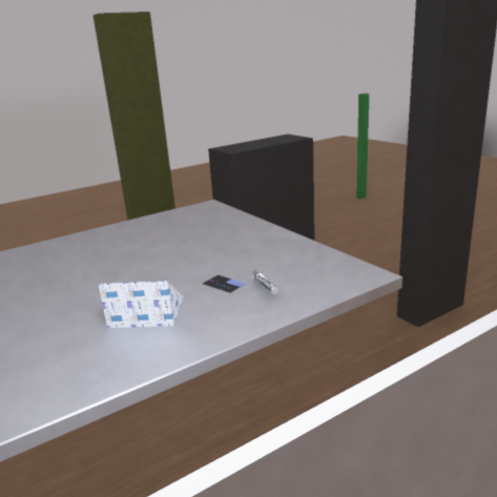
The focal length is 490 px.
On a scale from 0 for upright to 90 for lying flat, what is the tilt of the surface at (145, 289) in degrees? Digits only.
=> 0
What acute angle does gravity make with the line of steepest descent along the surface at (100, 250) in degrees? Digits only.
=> 90
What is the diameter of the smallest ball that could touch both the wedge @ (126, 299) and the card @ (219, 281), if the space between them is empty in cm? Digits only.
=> 6.7
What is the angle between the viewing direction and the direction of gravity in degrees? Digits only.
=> 68
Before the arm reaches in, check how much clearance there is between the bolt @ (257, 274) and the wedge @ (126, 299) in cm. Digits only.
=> 16.0
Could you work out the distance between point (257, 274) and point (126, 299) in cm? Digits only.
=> 30.2
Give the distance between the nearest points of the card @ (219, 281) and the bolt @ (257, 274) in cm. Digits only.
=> 2.1
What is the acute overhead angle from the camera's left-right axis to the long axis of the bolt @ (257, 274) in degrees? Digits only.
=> 67
